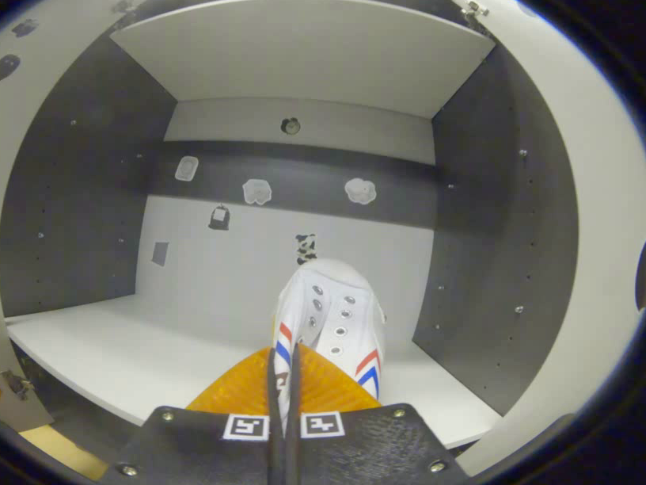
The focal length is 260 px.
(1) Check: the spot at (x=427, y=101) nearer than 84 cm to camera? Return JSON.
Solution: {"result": true}
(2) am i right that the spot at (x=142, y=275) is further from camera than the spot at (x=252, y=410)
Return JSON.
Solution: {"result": true}
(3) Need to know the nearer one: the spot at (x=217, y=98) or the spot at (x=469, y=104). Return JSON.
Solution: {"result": "spot at (x=469, y=104)"}
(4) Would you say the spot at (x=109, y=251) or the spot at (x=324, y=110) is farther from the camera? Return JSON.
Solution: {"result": "spot at (x=324, y=110)"}
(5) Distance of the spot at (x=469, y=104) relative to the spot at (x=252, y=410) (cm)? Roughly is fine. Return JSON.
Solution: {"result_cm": 41}
